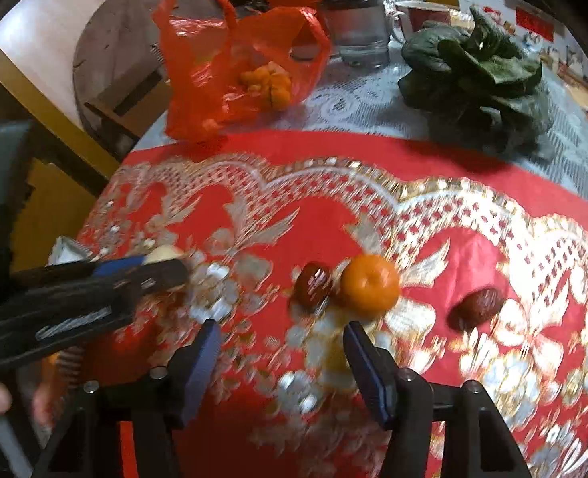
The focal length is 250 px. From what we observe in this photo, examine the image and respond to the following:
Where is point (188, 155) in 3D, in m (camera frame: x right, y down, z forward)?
(-0.130, -0.107, 0.277)

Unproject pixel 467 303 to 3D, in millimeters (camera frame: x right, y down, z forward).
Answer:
(91, 31, 102)

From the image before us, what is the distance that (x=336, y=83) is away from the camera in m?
0.273

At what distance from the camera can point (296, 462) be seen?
0.096m

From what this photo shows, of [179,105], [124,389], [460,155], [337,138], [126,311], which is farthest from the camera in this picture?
[179,105]

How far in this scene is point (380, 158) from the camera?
7.09 inches

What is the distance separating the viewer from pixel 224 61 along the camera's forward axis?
0.540ft

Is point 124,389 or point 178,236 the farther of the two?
point 178,236

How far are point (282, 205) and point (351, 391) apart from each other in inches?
5.38

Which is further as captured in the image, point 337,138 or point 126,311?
point 337,138

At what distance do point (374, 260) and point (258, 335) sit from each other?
0.083 metres

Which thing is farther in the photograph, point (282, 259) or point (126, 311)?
point (282, 259)

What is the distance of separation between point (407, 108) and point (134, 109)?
83.0 centimetres

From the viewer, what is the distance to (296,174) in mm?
198

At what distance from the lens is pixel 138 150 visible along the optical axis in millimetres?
383

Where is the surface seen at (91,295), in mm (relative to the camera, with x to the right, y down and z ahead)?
(-79, 20, 71)

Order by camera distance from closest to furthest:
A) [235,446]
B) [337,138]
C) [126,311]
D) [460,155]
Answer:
[126,311]
[235,446]
[460,155]
[337,138]

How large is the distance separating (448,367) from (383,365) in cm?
5.8

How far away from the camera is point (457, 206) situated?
140 mm

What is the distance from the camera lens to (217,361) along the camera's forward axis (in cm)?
14.2

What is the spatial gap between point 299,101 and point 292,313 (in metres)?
0.228

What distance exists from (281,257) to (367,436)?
12.5 cm

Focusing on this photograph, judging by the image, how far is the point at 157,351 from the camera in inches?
6.32
